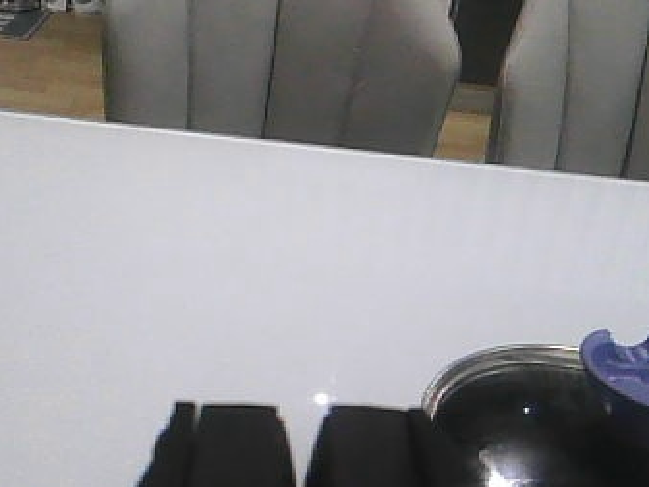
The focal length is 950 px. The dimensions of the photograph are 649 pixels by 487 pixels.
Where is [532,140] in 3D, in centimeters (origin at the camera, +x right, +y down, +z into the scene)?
(28.2, -14.0, 130.3)

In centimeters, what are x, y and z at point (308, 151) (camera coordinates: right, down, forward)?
(-1.6, -8.7, 90.2)

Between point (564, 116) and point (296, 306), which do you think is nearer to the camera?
point (296, 306)

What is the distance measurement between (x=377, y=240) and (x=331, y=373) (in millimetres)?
196

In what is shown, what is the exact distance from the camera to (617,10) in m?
1.343

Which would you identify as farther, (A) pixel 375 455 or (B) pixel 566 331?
(B) pixel 566 331

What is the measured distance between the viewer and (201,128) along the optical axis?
1318mm

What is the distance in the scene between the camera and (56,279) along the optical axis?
630mm

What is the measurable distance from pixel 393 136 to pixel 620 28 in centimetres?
35.9

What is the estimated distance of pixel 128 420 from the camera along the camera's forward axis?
513mm

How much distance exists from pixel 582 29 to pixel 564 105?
10.4cm

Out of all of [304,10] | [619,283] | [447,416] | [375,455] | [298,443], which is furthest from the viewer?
[304,10]

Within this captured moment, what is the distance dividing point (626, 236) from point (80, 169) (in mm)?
471

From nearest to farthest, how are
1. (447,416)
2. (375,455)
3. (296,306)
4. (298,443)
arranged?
(375,455) < (447,416) < (298,443) < (296,306)

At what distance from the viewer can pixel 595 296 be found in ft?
2.375

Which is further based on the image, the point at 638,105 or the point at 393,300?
the point at 638,105

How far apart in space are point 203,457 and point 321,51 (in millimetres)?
1249

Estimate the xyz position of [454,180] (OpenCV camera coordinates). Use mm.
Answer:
(121, -58, 887)

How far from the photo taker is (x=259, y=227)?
0.744 m

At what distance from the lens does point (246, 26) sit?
4.274ft

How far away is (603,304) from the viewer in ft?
2.349

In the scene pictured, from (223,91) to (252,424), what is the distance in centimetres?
123.2

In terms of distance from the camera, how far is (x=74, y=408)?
51.4cm
